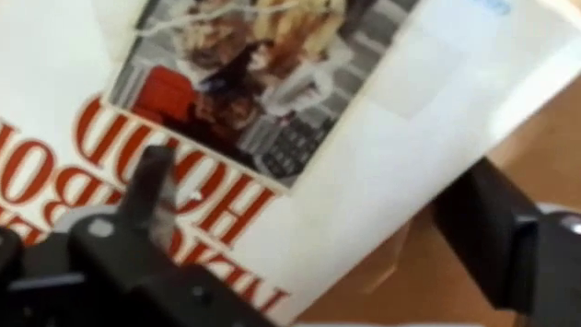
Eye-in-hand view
what is distance of the spot at pixel (481, 27) to the camera
I need it in millimetres. Answer in a sentence. In this image, the depth of the spot at pixel (481, 27) is roughly 142 mm.
Can you estimate how far the spot at pixel (75, 32) is from the spot at pixel (525, 156) in millimetres? Answer in a sentence. The estimated distance from the spot at pixel (75, 32) to the spot at pixel (525, 156) is 110 mm.
Could you estimate how far the spot at pixel (75, 32) is from the camera in millimetres? Answer in a sentence. The depth of the spot at pixel (75, 32) is 144 mm.
Estimate, in the real 3D scene, the distance from the spot at pixel (203, 164) to the spot at pixel (481, 27). I need it in millimetres. Answer in a sentence. In the real scene, the spot at pixel (203, 164) and the spot at pixel (481, 27) are separated by 67 mm, point to point.
So how far away from us is the spot at pixel (98, 178) in this picture in millimetres? Answer in a sentence. The depth at the spot at pixel (98, 178) is 164 mm.
depth from camera for the spot at pixel (203, 164)
I need it in millimetres. Answer in a sentence. The spot at pixel (203, 164) is at a depth of 160 mm.
the spot at pixel (501, 236) further from lens than the spot at pixel (224, 239) no
How far is the spot at pixel (525, 156) from where the picture was taken in millimetres? Answer in a sentence. Looking through the camera, the spot at pixel (525, 156) is about 174 mm away.
